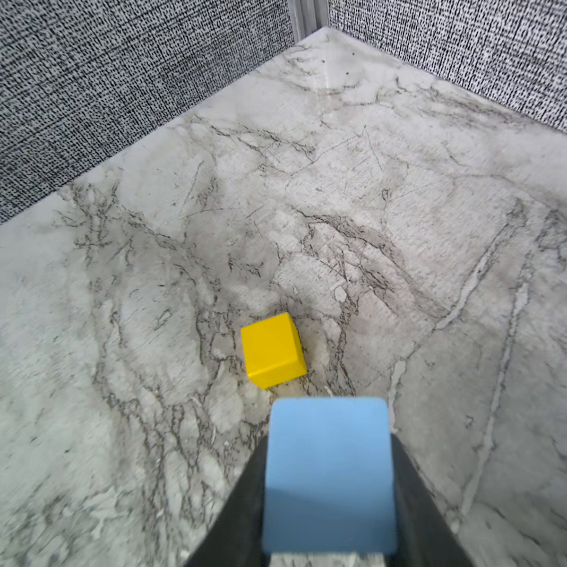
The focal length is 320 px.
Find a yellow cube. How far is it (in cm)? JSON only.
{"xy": [272, 350], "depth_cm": 18.6}
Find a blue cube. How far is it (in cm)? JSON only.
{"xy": [329, 470], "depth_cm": 7.3}
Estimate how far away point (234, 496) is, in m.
0.07
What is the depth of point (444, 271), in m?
0.23
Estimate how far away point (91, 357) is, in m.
0.23
